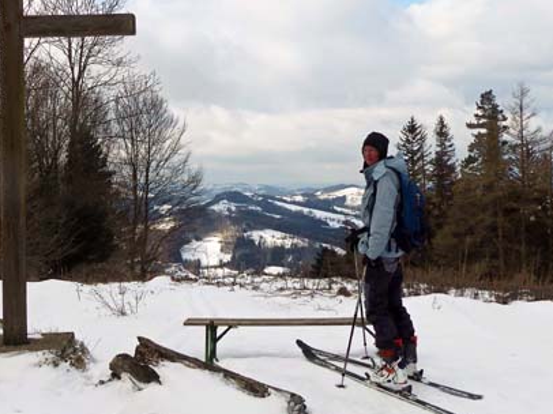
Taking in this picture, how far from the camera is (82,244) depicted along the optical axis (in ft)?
59.2

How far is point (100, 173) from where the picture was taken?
73.0 feet

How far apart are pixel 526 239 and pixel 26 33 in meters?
32.4

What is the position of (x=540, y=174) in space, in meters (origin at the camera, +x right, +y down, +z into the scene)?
(14.65, -1.87, 31.89)

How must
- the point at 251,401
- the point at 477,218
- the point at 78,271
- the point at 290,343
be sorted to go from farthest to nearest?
the point at 477,218 > the point at 78,271 > the point at 290,343 > the point at 251,401

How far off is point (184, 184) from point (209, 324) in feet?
74.0

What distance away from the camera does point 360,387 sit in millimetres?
4563

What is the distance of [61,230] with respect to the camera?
1687cm

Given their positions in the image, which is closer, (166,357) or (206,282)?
(166,357)

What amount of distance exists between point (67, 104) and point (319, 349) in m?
19.0

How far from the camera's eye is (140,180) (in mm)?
25932

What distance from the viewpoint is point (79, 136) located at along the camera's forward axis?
841 inches

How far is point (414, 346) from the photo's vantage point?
4.93 metres

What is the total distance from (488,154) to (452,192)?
509 cm

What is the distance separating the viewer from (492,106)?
40789 mm

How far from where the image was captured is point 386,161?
4611 millimetres

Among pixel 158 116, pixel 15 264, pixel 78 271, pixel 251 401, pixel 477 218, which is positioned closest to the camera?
pixel 251 401

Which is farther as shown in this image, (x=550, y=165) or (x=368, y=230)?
(x=550, y=165)

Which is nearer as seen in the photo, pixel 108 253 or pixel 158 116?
pixel 108 253

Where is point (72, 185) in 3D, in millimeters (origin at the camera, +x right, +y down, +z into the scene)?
(-7668, -786, 20047)

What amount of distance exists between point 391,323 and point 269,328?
2.38 metres

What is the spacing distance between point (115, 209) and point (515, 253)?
72.9 ft

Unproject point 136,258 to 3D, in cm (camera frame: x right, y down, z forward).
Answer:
(-634, 230, 2459)
